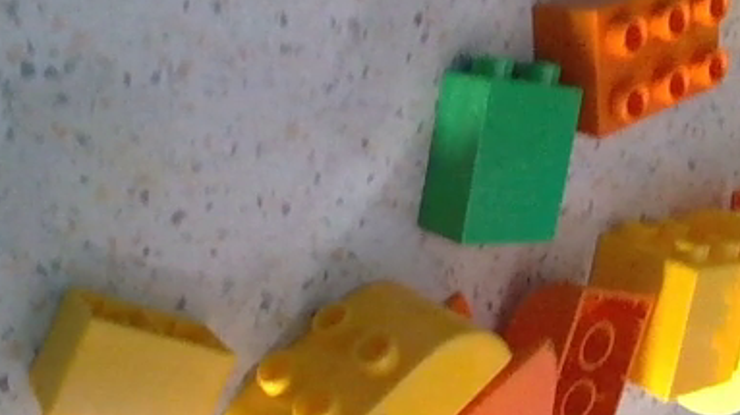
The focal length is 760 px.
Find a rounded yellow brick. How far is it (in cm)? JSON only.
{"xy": [352, 408], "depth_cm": 14.6}
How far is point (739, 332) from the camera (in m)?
0.21
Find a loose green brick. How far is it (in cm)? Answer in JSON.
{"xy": [501, 151], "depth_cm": 16.9}
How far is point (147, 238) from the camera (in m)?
0.15
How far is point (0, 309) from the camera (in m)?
0.13
